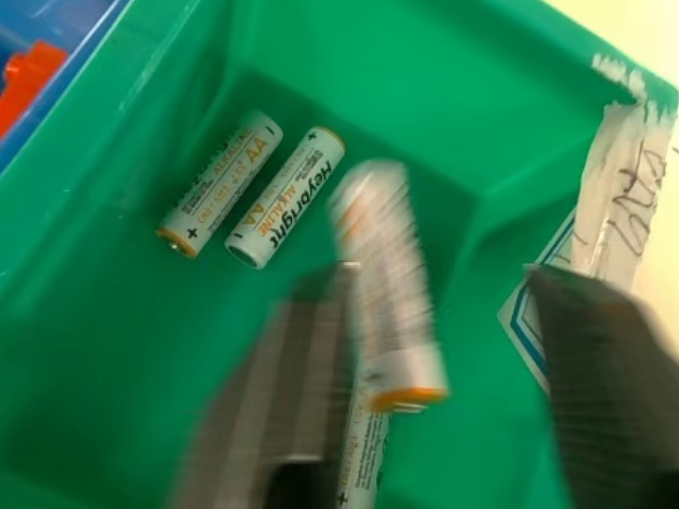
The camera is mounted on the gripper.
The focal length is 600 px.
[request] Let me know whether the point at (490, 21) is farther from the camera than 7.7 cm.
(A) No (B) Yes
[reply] B
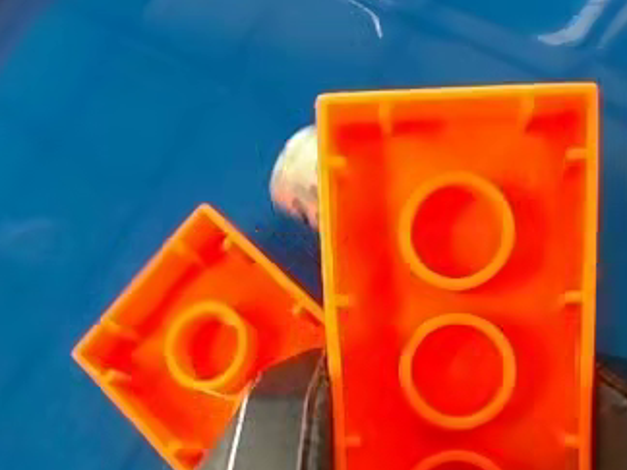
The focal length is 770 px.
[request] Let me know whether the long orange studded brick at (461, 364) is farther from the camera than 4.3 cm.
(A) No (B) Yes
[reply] B
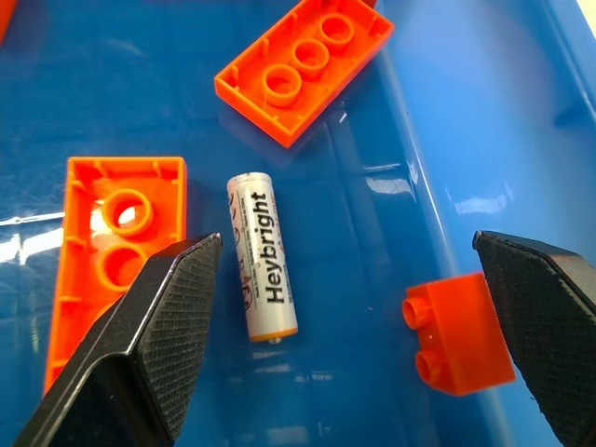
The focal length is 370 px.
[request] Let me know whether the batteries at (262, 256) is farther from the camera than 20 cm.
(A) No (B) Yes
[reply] A
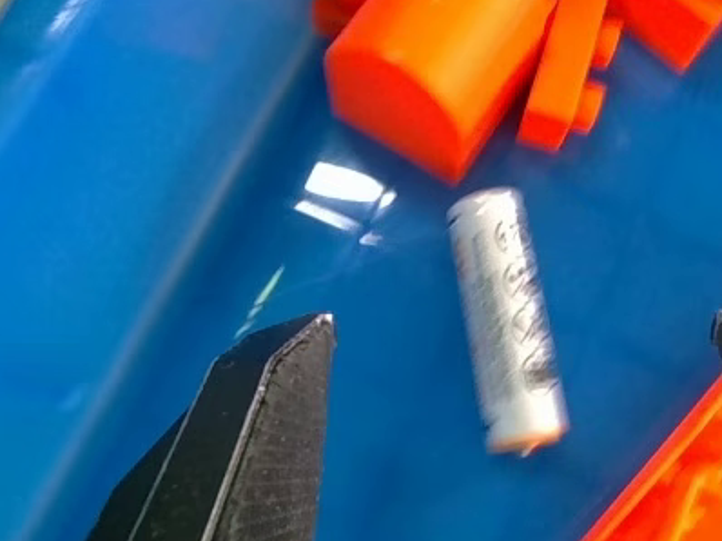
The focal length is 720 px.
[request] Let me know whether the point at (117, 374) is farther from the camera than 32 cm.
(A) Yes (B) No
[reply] B
